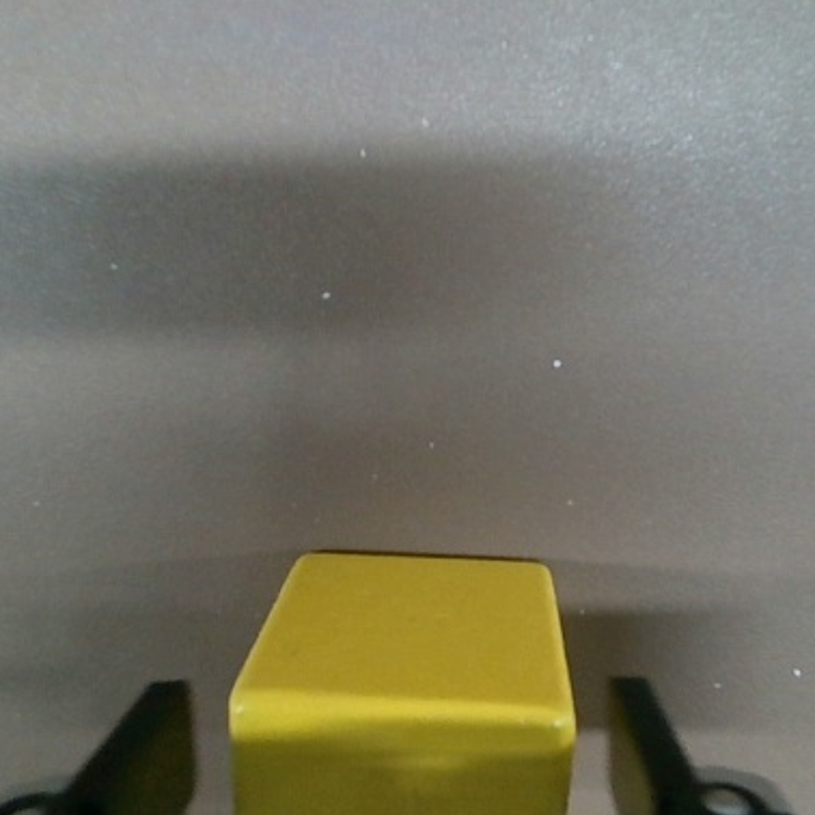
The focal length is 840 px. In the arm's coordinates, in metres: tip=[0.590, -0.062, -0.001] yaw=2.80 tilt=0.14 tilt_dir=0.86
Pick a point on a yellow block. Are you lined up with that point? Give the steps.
Yellow block: at (402, 716)
Going straight down, the gripper lands at: (401, 710)
Error right in the picture ≈ 0.005 m
Error up in the picture ≈ 0.026 m
Picture right, in the arm's axes = (cos(yaw), sin(yaw)) = (cos(2.80), sin(2.80)) = (-0.942, 0.335)
Picture up, in the arm's axes = (-sin(yaw), cos(yaw)) = (-0.335, -0.942)
Move = error right × picture right + error up × picture up = 0.005 × (-0.942, 0.335) + 0.026 × (-0.335, -0.942) = (-0.013, -0.023) m
New position = tip + move = (0.590, -0.062) + (-0.013, -0.023) = (0.577, -0.085) m
Distance to move = √((-0.013)² + (-0.023)²) = 0.026 m
Lined up (within 0.02 m)? 0.026 ≥ 0.02, so no
